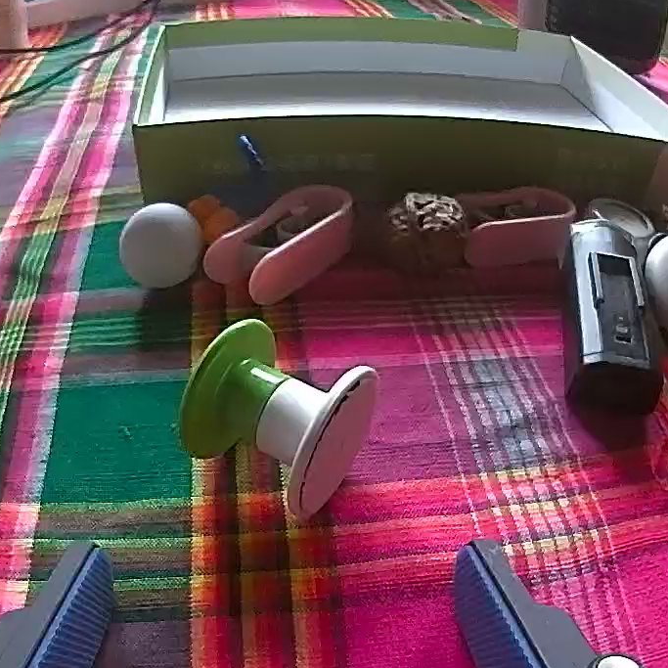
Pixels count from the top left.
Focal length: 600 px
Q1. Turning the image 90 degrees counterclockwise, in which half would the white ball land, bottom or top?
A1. bottom

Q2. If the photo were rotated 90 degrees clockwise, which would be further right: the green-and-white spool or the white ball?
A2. the white ball

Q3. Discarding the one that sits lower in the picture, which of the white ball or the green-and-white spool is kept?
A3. the white ball

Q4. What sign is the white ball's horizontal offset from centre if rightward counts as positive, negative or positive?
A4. negative

